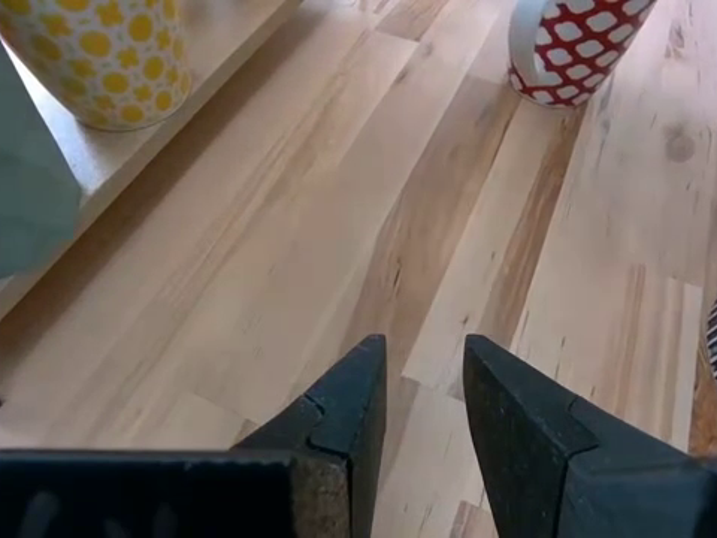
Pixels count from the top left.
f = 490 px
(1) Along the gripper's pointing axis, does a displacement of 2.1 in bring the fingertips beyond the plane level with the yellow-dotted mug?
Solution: No
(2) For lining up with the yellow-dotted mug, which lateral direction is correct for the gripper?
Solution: Left
